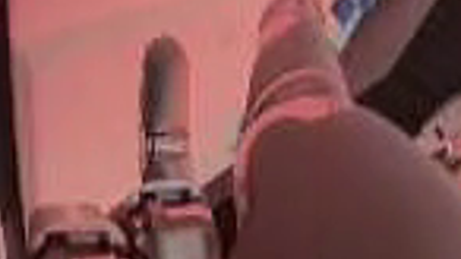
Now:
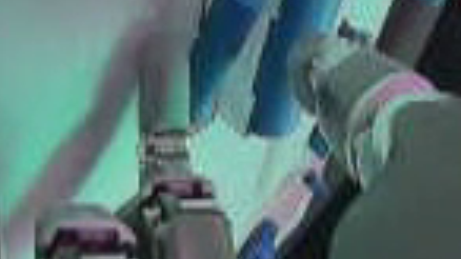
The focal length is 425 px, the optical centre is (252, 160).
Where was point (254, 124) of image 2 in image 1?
out of view
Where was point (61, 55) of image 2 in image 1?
out of view
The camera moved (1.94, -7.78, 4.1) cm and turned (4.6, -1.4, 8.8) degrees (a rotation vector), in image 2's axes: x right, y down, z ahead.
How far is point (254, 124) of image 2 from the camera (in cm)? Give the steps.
Same point in image 1: out of view, so can't triangulate
Estimated depth ≈ 17.6 cm
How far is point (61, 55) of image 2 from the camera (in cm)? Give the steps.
Same point in image 1: out of view, so can't triangulate
Estimated depth ≈ 10.4 cm
